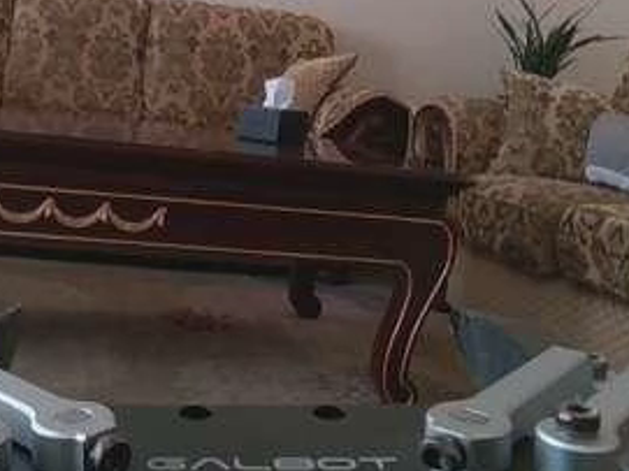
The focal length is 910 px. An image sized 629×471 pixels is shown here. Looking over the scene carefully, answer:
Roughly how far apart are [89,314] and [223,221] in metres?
0.73

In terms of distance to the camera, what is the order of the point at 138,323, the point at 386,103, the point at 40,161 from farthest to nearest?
the point at 386,103
the point at 138,323
the point at 40,161

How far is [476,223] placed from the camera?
259.8cm

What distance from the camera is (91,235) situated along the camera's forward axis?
69.31 inches

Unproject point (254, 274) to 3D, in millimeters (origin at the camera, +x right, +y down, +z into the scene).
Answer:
(-199, 122, 2962)

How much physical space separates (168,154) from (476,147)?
137.7 centimetres

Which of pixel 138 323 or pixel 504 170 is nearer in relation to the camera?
pixel 138 323

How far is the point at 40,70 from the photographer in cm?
337.2

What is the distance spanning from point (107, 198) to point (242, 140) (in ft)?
1.58

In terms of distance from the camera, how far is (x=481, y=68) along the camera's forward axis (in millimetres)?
4197

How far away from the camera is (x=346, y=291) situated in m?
3.11

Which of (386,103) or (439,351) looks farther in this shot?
(386,103)

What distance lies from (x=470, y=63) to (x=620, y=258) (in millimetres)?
2325

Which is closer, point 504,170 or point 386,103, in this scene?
point 504,170

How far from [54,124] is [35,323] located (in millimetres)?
579

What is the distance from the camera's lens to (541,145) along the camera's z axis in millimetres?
2795

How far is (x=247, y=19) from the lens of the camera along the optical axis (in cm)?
359.1

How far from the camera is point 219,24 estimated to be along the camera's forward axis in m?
3.55

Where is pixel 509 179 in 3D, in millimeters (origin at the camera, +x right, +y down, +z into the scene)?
(544, -164, 2665)

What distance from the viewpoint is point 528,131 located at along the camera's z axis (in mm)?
2824

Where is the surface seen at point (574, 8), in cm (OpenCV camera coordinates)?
(119.3, -105.7, 427.7)

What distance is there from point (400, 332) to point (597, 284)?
0.48m

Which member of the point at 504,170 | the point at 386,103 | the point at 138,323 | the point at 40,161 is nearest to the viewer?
the point at 40,161
